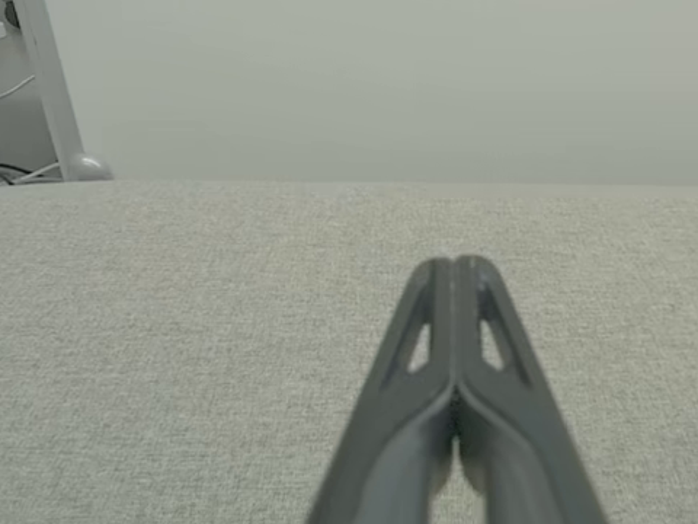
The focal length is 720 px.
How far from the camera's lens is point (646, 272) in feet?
1.165

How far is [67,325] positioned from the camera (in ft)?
1.138

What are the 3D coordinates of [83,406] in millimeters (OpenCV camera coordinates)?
(-107, 59, 304)

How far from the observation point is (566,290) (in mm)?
344

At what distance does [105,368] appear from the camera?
1.048ft

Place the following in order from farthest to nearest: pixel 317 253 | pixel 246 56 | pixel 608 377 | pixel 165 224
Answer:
1. pixel 246 56
2. pixel 165 224
3. pixel 317 253
4. pixel 608 377

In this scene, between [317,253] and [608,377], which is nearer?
[608,377]

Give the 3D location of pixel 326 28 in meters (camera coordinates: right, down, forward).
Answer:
(-0.020, -0.212, 0.639)

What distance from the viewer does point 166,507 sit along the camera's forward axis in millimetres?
261

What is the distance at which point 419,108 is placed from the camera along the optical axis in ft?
2.216

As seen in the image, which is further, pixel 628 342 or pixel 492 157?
pixel 492 157

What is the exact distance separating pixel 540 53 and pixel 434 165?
0.502 feet

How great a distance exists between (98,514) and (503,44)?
51.7 cm

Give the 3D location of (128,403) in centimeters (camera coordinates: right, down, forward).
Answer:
(-8.9, 5.7, 30.2)

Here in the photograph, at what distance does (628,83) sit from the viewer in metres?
0.633

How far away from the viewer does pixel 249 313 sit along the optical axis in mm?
343

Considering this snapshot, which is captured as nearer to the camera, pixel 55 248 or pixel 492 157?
pixel 55 248

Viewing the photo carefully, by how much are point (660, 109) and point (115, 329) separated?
53.4 cm

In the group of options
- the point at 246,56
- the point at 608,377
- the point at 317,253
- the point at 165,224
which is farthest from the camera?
the point at 246,56

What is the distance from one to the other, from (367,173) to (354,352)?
43.1cm

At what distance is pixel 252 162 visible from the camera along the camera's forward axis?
736mm

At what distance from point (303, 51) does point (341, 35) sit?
0.039m

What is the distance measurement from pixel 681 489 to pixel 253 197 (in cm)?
29.8
